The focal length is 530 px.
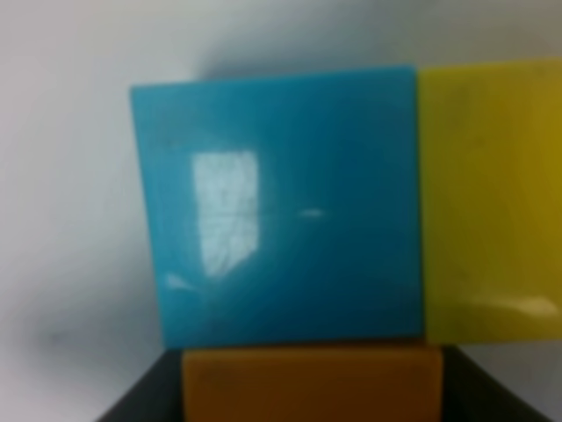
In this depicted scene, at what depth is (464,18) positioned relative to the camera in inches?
4.75

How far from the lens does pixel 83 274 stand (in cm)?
12.8

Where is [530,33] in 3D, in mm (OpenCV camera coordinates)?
(55, -39, 120)

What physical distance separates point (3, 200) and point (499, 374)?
115 mm

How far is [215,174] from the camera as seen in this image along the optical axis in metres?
0.085

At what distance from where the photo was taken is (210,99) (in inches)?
3.22

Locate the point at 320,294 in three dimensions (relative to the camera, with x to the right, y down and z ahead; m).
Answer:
(0.006, 0.013, 0.087)

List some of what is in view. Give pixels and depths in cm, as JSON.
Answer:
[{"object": "orange cube", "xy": [312, 382], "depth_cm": 8.9}, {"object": "blue cube", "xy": [281, 207], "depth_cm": 8.5}, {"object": "yellow cube", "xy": [492, 202], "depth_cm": 8.5}]

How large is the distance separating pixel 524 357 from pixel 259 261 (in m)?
0.051

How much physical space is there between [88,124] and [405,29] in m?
0.075

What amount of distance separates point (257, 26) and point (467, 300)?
7.5cm

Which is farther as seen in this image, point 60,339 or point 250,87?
point 60,339

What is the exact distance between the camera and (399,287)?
0.087 metres

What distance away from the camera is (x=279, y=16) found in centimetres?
12.2

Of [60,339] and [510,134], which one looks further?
[60,339]

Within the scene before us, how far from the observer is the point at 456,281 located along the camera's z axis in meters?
0.086

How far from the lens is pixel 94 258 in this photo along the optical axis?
127 mm
